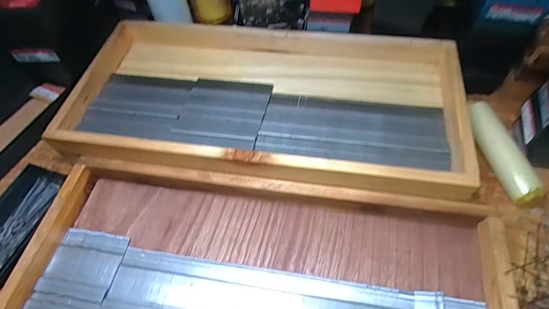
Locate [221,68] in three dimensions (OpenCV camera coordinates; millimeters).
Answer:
(-67, -109, 428)

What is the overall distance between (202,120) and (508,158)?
332mm

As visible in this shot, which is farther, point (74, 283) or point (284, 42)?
point (284, 42)

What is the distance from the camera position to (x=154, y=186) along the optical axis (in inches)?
14.88

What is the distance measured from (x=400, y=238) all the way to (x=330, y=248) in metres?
0.071

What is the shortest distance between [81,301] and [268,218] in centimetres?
18.8

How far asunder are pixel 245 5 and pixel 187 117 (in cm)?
18.4

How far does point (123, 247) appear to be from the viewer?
33.6 cm

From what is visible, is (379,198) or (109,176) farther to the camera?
(109,176)

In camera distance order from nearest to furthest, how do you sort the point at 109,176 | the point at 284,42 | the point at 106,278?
the point at 106,278 < the point at 109,176 < the point at 284,42

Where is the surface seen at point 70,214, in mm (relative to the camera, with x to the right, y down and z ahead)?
(-212, 62, 350)

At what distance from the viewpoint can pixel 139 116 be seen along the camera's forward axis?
14.93 inches

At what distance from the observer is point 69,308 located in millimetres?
305

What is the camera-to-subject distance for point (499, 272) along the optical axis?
0.272 meters

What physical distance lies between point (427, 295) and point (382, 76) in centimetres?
25.6

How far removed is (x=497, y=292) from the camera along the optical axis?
0.268 meters

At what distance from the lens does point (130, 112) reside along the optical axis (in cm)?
38.2

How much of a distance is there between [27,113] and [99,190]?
0.510ft

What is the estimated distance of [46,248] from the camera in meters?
0.326

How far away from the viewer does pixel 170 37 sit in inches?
17.65

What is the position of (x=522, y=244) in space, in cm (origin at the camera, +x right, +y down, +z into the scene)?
(24.2, 8.8, 31.4)

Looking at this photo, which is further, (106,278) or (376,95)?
(376,95)

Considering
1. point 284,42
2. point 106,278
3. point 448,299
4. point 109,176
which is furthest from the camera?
point 284,42
